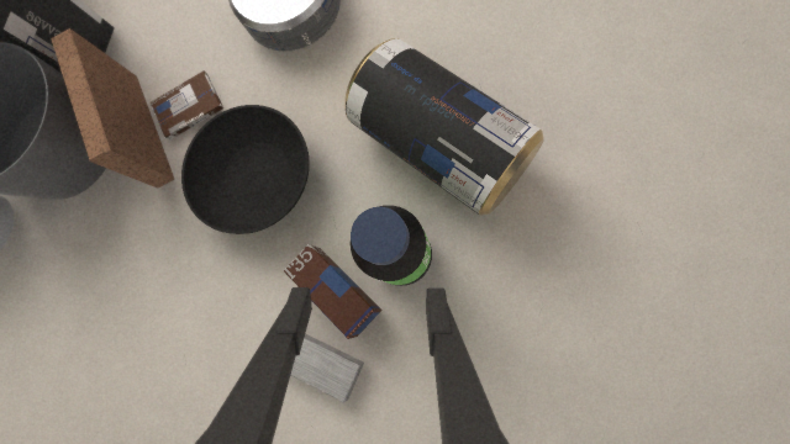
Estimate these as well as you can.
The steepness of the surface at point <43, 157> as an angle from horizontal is 86°.
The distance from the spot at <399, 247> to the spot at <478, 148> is 8 centimetres.
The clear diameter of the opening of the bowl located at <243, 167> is 9 centimetres.
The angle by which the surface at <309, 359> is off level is 0°.
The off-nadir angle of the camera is 14°.
